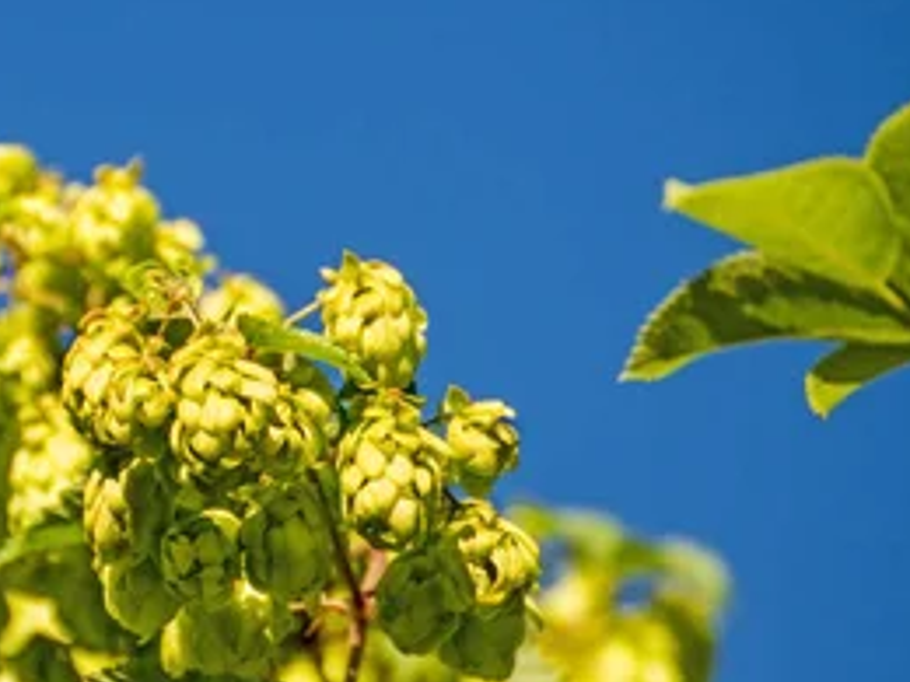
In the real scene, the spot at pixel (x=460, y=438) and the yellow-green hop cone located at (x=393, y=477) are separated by 3 cm, point to point.
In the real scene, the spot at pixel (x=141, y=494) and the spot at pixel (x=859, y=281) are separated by 14 cm, point to point.
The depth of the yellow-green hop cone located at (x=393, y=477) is 69 cm.
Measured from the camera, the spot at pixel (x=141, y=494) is 70 cm away.
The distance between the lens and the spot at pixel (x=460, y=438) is 71 cm.
